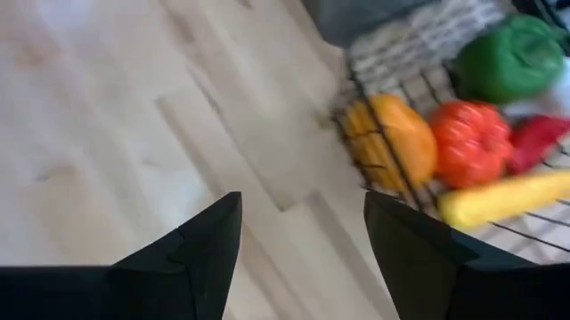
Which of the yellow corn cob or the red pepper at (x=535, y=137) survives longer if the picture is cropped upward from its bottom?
The red pepper
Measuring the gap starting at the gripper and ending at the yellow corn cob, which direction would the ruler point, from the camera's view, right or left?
Right
